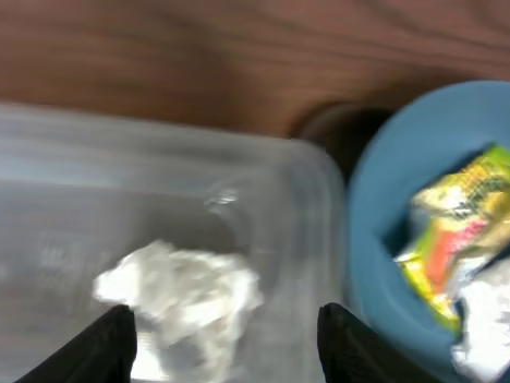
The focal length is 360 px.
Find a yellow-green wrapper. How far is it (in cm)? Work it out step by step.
Location: (466, 223)
Edges: (415, 195), (500, 250)
Apparent span = √((500 − 415)² + (250 − 195)²) = 101 px
Physical span ≈ 6.3 cm
Depth = focal length × physical span ÷ apparent span = 360 × 6.3 ÷ 101 = 22.5 cm
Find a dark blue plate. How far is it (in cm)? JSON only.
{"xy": [379, 228], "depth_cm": 23.6}
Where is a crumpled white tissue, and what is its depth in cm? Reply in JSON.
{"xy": [183, 294], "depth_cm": 17.6}
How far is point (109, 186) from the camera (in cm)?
22.4
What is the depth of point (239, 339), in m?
0.215
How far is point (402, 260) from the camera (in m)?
0.219
